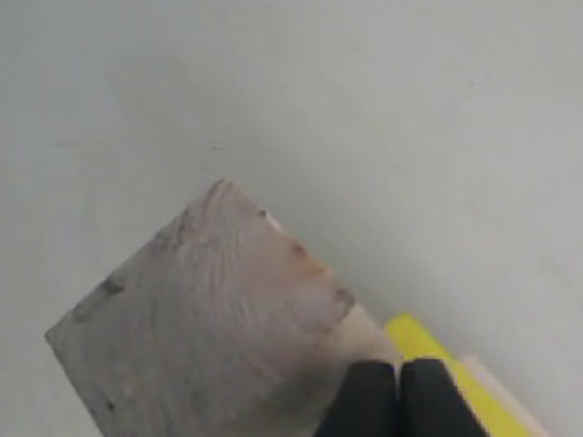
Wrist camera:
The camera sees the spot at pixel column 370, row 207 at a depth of 42.3 cm.
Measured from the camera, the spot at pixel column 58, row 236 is 51.8 cm away.
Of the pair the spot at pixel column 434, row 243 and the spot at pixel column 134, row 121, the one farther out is the spot at pixel column 134, row 121.
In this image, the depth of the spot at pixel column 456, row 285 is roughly 37.7 cm.
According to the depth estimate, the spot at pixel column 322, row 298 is 12.9 cm from the camera.
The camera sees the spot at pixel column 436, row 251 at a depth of 39.1 cm.
